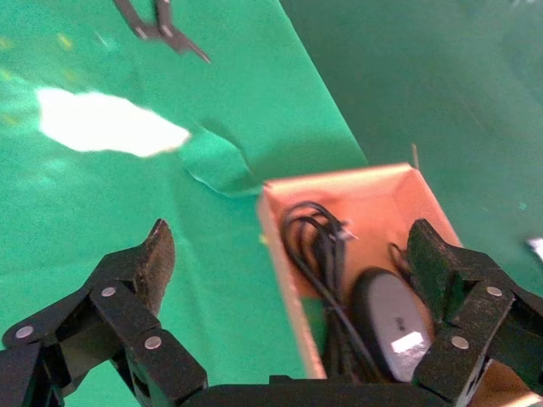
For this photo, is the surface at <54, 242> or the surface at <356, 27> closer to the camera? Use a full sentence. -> When the surface at <54, 242> and the surface at <356, 27> are compared by distance to the camera, the closer is the surface at <54, 242>.
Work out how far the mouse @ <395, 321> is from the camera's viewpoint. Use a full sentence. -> As far as I can tell, the mouse @ <395, 321> is 34.2 cm from the camera.
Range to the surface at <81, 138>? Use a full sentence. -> The camera is separated from the surface at <81, 138> by 38.4 cm.
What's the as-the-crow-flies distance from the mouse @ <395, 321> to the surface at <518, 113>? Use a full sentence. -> The distance separating the mouse @ <395, 321> and the surface at <518, 113> is roughly 204.6 cm.
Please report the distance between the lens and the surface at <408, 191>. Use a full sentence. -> The estimated depth of the surface at <408, 191> from the camera is 42.7 cm.
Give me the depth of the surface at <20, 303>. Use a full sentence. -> The surface at <20, 303> is at a depth of 29.0 cm.
